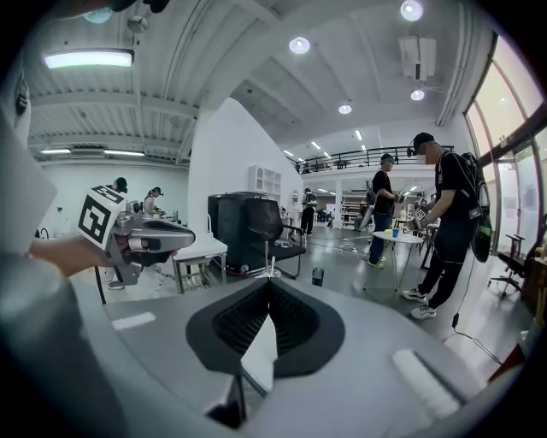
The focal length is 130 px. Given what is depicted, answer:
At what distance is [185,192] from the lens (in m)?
4.399

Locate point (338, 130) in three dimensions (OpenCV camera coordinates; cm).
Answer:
(338.9, -421.9, 533.4)

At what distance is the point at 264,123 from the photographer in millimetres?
6310

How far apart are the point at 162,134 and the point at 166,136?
0.124m

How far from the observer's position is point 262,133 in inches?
135.56

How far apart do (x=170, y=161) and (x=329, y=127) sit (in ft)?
24.237

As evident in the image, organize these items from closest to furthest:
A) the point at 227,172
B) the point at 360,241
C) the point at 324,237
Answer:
1. the point at 227,172
2. the point at 360,241
3. the point at 324,237

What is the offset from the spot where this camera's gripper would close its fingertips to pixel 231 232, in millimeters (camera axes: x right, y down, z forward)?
(-491, 167, 1504)

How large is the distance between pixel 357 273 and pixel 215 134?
369.7 cm

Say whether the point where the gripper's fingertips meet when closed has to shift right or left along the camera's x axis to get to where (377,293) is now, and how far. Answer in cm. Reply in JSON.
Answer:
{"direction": "right", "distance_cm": 124.6}

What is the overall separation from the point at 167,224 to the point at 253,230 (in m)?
1.112

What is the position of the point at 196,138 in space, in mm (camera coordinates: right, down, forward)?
(-1112, -1159, 1624)

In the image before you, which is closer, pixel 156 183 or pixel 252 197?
pixel 252 197

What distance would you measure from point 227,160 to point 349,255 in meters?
3.325

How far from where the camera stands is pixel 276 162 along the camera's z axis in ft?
12.850

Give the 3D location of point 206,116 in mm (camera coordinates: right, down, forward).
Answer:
(-1001, -1549, 1625)

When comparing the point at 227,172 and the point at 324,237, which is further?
the point at 324,237

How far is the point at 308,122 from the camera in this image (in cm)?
617.0

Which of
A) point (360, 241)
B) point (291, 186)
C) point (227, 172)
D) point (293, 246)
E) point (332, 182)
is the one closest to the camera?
point (293, 246)

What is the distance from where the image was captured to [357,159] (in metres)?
5.249

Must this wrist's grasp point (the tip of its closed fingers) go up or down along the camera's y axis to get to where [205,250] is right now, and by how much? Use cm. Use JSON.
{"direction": "down", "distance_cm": 25.4}

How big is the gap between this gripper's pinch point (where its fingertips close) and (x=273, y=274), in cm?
58.9

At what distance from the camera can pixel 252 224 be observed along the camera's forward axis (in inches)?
58.57

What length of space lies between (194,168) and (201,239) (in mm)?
1070

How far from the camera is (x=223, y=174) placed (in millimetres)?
2673

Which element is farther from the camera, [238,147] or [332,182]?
[332,182]

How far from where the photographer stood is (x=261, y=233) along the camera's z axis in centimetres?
119.4
